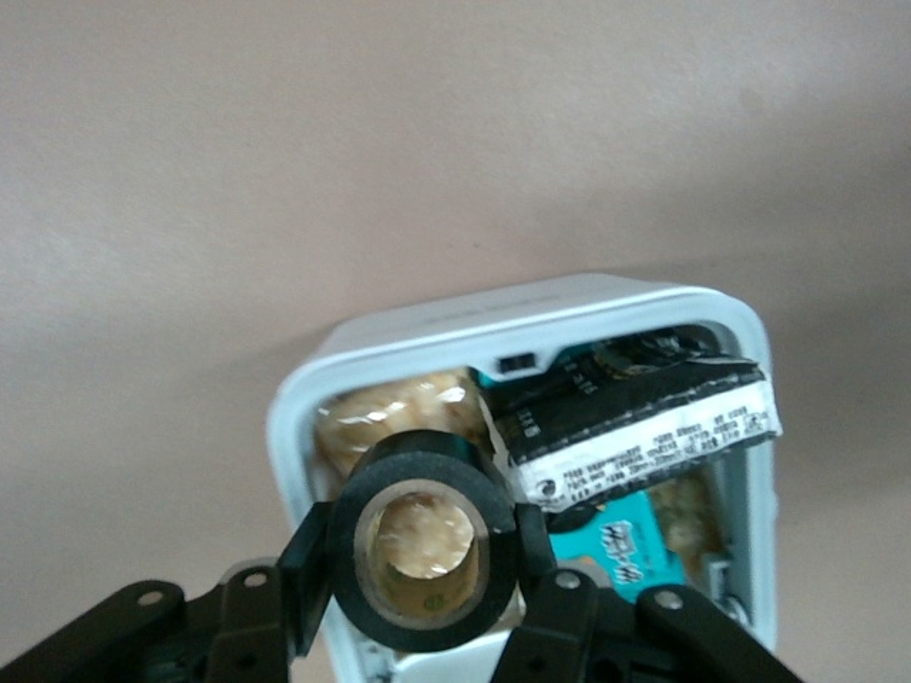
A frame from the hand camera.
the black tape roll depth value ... 144 millimetres.
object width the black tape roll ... 49 millimetres.
